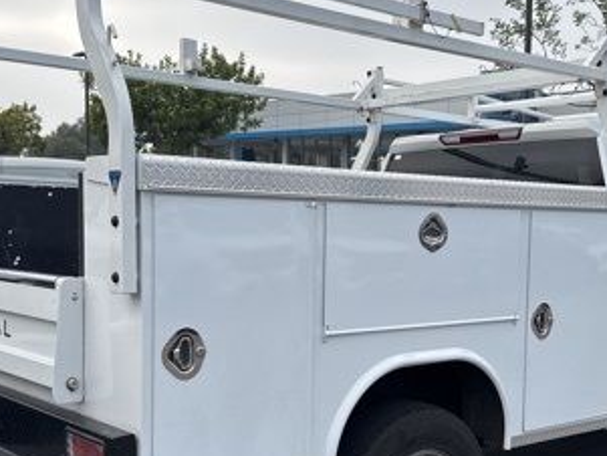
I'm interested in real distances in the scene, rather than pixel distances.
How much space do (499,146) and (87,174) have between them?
2.99m

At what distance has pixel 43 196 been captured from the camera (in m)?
3.57

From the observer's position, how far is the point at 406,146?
611cm

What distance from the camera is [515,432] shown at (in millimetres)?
4159

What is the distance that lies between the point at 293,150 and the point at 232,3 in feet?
83.2

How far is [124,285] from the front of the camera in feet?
9.95

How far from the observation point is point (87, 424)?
10.7 feet

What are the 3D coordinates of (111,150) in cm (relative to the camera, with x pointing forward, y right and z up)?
(305, -57, 23)

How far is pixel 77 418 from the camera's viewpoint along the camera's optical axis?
3326mm

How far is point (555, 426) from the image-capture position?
14.3 ft

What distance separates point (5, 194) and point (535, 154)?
2.86m

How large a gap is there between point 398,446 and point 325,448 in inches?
12.8

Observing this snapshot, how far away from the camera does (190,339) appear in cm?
315

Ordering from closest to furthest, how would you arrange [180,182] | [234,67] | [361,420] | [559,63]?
[180,182] < [361,420] < [559,63] < [234,67]

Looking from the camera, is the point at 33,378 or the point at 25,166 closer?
the point at 33,378

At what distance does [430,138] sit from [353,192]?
8.49 feet

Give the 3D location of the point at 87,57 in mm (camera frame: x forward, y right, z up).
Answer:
(3241, -679, 535)

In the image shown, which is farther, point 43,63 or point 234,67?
point 234,67

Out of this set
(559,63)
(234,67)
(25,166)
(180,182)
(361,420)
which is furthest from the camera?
(234,67)

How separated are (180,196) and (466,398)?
1744mm

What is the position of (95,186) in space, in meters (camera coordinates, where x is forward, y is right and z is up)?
(3.19, -0.65, 0.13)

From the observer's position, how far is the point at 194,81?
213 inches

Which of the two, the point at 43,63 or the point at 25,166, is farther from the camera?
the point at 25,166
